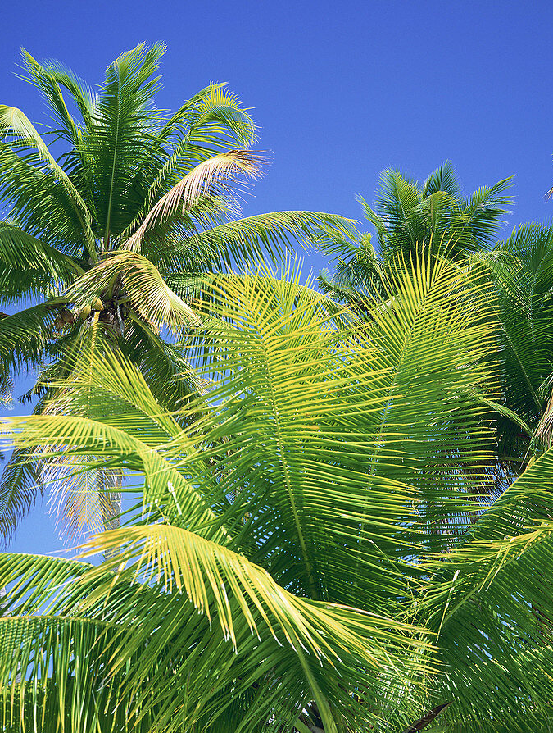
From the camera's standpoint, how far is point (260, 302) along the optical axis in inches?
164

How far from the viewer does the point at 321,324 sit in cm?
465

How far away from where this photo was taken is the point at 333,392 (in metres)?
4.61

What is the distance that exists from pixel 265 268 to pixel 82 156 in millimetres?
7547

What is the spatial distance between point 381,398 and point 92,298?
274 inches

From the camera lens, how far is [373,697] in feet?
15.0

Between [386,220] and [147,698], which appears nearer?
[147,698]

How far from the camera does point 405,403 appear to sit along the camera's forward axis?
4.91 meters

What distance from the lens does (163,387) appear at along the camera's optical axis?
10427 millimetres

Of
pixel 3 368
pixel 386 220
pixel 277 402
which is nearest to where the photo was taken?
pixel 277 402

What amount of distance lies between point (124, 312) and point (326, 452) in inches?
285

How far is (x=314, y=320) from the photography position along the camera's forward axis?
4.85m

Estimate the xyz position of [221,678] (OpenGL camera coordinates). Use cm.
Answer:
(-30, -170, -414)

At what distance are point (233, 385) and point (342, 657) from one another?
171 cm

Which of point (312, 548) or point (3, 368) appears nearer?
point (312, 548)

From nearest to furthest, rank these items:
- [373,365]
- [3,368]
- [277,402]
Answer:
1. [277,402]
2. [373,365]
3. [3,368]

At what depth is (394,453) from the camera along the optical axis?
495 cm

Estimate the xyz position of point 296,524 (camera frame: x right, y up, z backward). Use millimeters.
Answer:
(119, -920, -4468)

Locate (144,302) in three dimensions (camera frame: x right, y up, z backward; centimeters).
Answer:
(-164, 80, -952)

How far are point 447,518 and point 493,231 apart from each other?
11498 mm

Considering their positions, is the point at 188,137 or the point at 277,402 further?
the point at 188,137

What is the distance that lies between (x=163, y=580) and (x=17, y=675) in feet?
4.05

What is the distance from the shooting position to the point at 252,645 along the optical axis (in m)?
4.26
